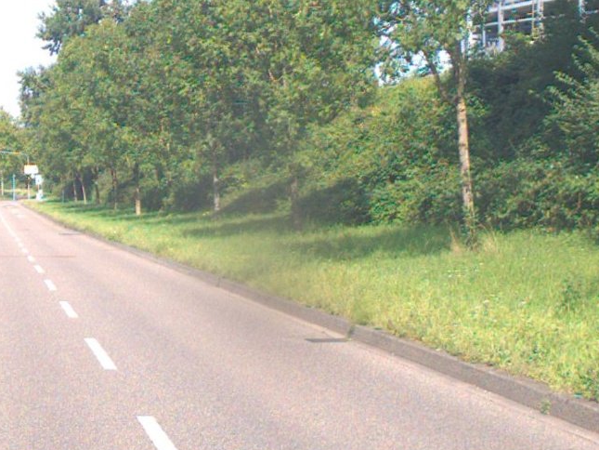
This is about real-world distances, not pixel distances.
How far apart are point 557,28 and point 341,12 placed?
18330mm

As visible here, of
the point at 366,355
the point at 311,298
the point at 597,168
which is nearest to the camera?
the point at 366,355

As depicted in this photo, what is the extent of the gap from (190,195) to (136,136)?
10.5 m

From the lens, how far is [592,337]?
1417 centimetres

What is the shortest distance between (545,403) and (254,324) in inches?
311

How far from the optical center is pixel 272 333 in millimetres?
17881

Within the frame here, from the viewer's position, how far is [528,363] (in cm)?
1272

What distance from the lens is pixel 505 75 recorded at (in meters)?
44.1

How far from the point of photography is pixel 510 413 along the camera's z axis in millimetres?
11439

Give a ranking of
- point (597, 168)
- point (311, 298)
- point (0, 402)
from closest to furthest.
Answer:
1. point (0, 402)
2. point (311, 298)
3. point (597, 168)

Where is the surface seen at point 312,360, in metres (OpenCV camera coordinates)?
(0.12, 1.27, 14.93)

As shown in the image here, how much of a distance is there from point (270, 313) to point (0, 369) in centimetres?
760

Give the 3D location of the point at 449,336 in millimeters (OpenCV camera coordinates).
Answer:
(1412, 1010, 14756)

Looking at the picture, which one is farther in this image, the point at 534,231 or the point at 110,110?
the point at 110,110

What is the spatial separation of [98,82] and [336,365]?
184 feet

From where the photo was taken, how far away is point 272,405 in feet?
37.7

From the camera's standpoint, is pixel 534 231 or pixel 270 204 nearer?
pixel 534 231

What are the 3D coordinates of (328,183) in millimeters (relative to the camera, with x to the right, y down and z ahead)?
(956, -1340, 51489)

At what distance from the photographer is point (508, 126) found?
41.4 metres

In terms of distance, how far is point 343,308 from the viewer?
18.7 meters

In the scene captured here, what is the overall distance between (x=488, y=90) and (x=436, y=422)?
33.8 metres

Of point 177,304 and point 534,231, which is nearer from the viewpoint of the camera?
point 177,304

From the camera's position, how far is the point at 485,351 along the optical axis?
13.7m
